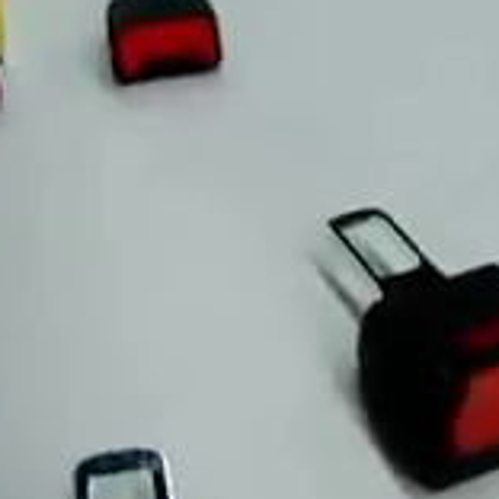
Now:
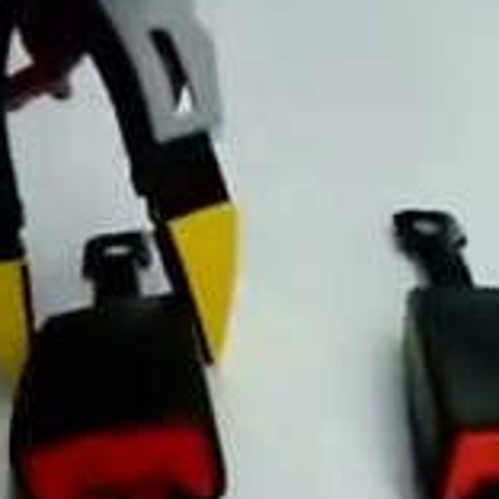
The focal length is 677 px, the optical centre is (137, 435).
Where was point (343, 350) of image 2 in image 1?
[80, 43]
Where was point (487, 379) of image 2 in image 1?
[140, 14]
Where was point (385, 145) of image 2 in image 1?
out of view
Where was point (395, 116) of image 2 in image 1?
out of view
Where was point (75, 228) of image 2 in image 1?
out of view
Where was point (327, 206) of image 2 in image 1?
out of view
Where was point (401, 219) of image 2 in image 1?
out of view
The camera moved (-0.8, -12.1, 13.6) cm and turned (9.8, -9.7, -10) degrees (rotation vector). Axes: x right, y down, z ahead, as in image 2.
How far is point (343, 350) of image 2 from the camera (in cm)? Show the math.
Same point in image 1: (80, 43)
Lens distortion: too large to triangulate
Depth ≈ 20.6 cm
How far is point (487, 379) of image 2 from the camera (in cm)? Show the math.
Same point in image 1: (140, 14)
Lens distortion: too large to triangulate
Depth ≈ 14.6 cm
